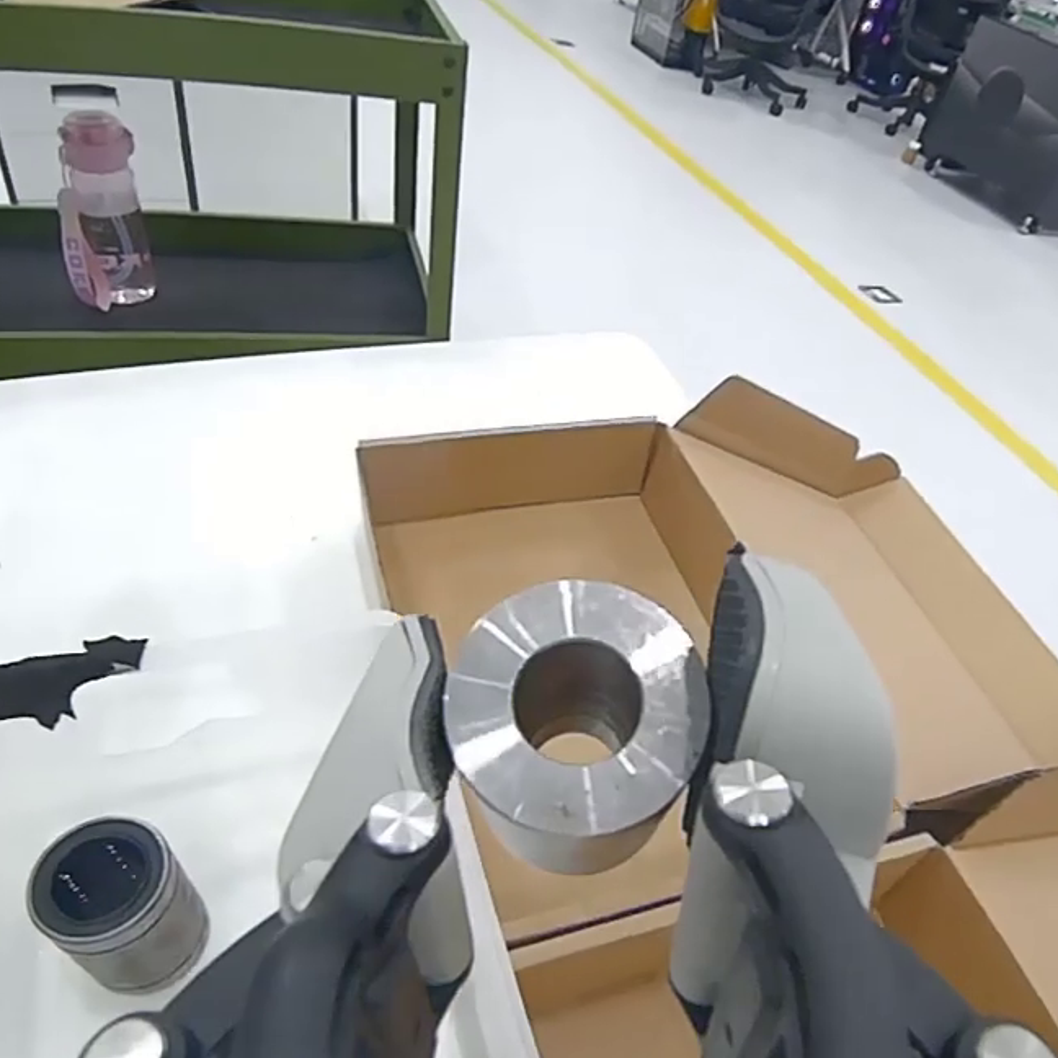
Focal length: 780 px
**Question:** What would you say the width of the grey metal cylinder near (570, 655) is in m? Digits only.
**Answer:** 0.039

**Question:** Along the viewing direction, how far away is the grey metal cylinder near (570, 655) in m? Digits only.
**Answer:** 0.120

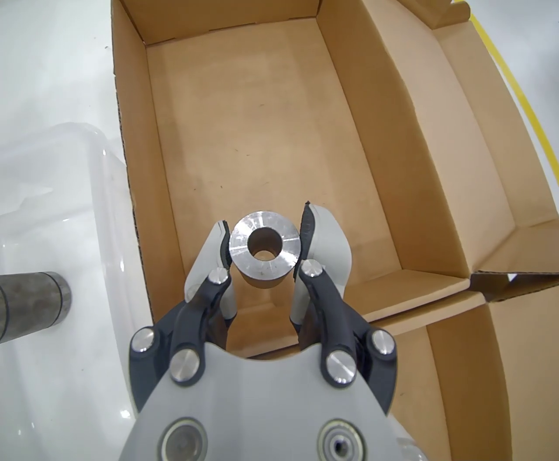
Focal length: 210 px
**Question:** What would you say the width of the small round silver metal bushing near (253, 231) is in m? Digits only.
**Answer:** 0.038

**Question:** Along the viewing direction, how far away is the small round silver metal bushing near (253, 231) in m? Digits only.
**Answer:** 0.114

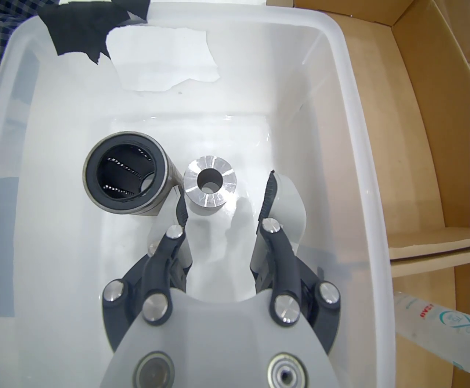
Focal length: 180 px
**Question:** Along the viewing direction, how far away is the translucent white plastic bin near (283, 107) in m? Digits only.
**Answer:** 0.163

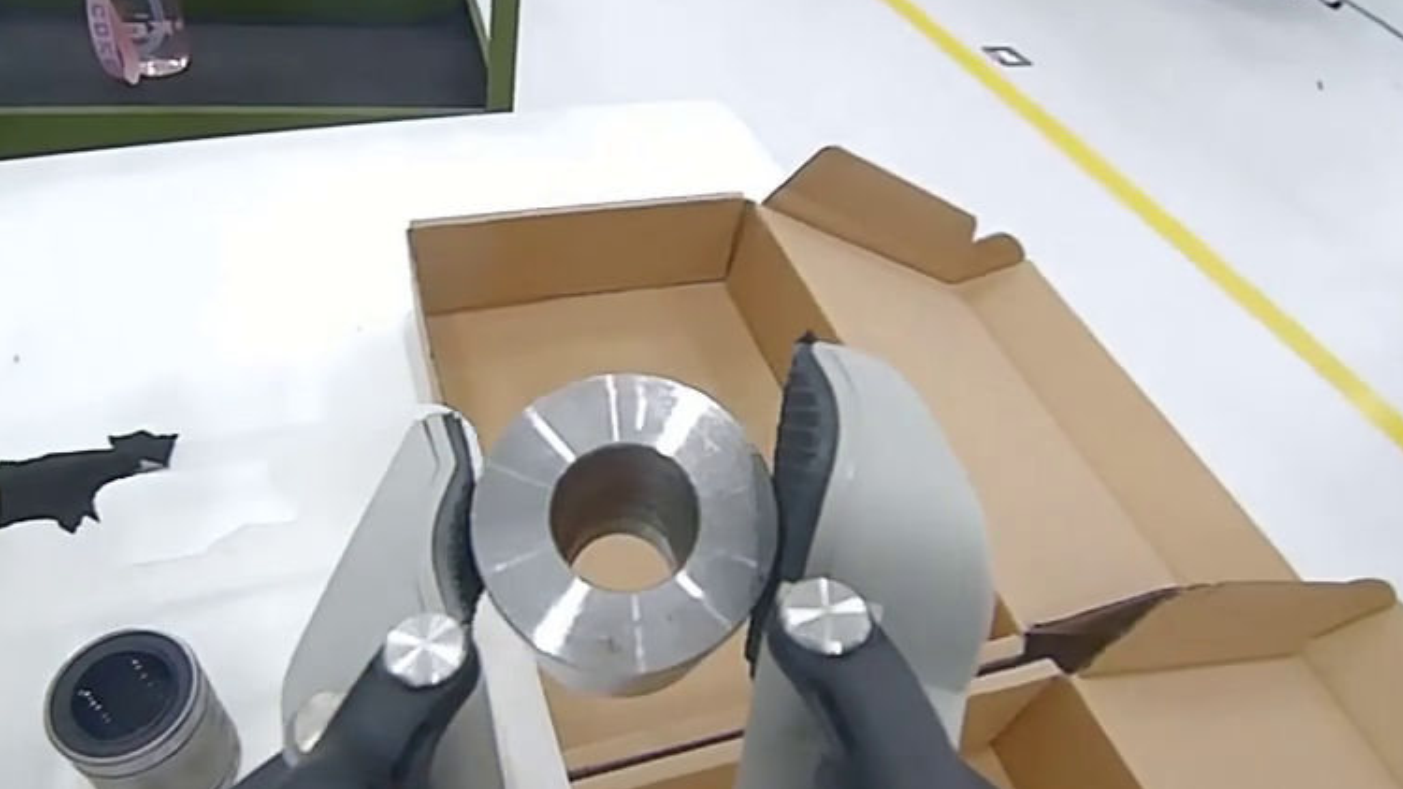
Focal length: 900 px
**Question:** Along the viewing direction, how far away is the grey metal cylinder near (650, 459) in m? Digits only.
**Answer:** 0.118

